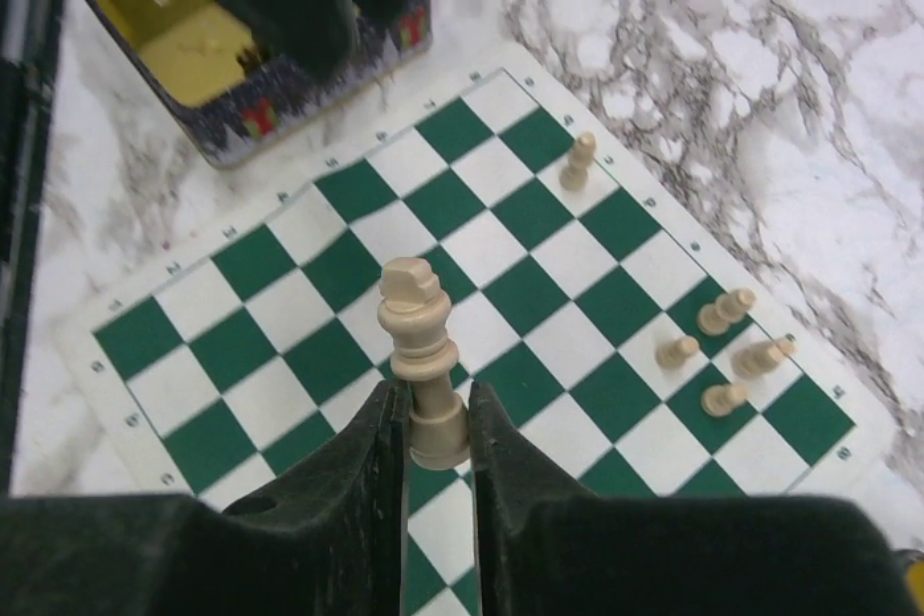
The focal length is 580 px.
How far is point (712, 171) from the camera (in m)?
0.36
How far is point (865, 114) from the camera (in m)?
0.37
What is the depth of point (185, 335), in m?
0.31
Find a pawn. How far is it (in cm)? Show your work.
Location: (724, 396)
Edge pixels: (701, 403), (747, 397)
Span in pixels = √((747 − 701)² + (403 − 397)²) = 46 px
Actual span ≈ 2.4 cm
Distance = focal length × actual span / span in pixels = 580 × 2.4 / 46 = 30.3 cm
